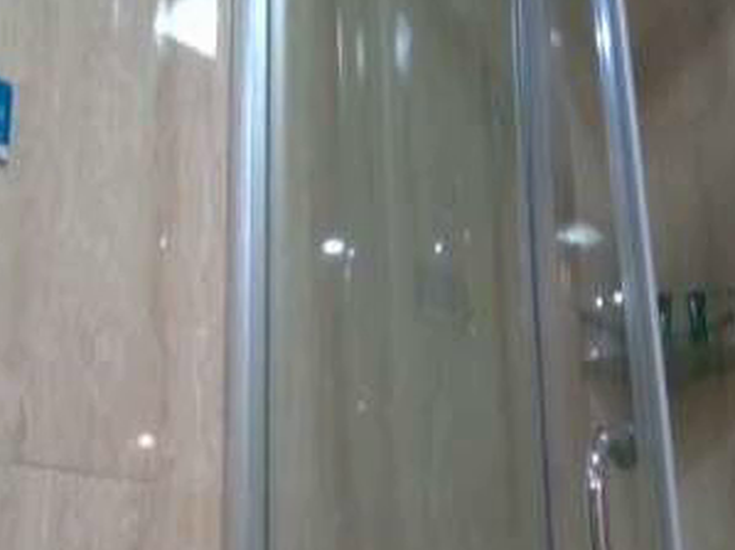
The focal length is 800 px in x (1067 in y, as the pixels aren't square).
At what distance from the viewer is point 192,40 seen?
0.950m

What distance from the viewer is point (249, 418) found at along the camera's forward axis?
850mm

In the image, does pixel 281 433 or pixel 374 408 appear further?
pixel 281 433

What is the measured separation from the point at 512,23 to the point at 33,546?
0.526 metres

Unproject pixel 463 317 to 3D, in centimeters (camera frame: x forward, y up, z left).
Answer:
(66.3, -2.7, -8.1)

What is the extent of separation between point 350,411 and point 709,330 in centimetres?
77.9

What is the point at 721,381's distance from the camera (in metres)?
1.254

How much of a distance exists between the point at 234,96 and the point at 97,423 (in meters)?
0.339

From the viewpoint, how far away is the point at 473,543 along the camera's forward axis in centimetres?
59.9

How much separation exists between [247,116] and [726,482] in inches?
33.30

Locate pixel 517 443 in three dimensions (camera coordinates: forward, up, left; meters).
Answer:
(0.581, -0.093, -0.112)

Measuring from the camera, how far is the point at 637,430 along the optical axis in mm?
513

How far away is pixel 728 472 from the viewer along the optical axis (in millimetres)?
1220

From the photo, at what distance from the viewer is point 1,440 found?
71.2cm

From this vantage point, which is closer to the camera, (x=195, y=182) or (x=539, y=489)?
(x=539, y=489)

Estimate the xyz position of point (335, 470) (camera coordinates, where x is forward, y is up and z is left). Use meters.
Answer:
(0.759, -0.141, 0.029)

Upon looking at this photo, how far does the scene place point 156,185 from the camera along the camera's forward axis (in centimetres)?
87.5

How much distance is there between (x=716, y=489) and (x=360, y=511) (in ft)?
2.531

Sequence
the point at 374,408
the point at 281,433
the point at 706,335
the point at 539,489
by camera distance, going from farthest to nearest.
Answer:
the point at 706,335
the point at 281,433
the point at 374,408
the point at 539,489

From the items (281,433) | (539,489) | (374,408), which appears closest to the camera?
(539,489)

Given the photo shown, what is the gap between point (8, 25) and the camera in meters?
0.813

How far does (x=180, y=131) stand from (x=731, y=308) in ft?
2.870
